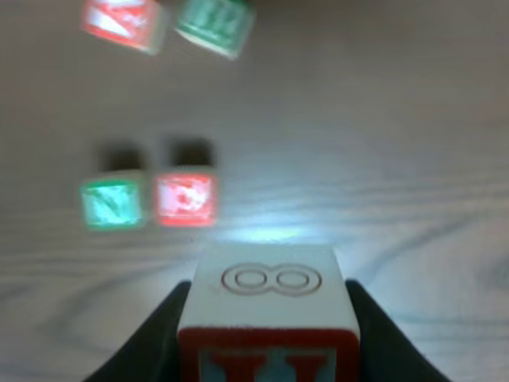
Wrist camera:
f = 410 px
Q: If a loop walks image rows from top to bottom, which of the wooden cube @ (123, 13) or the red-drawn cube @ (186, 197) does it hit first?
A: the wooden cube
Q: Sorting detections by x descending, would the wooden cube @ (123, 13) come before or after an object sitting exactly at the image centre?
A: after
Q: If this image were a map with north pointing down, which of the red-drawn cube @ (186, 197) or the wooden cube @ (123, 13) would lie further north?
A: the red-drawn cube
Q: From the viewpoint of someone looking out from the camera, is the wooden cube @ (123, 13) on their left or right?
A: left
